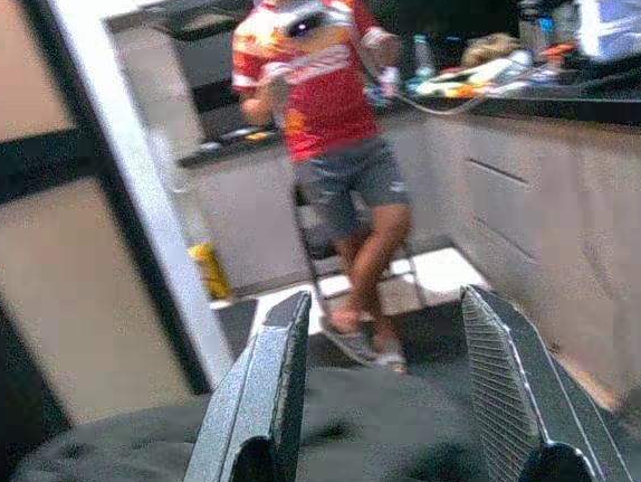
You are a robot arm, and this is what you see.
1. How far away does the counter at (596,95) sit from the point where this was shot, in millimetres? Roughly is fine.
857
2. Estimate, in the real 3D scene, the distance from the counter at (596,95) to the point at (64,148). Report lengths in millimetres. Roughly is fine.
1012
3. Distance from camera: which is greater, the point at (64,148) or the point at (121,95)?
point at (121,95)
4. What distance is the point at (592,12) from the camera at, in millimetres? Roughly is fine.
1253
5. Tell me the distance between the point at (121,95) and the point at (49,360). Report lengths in millimetres. Roughly is fine.
622
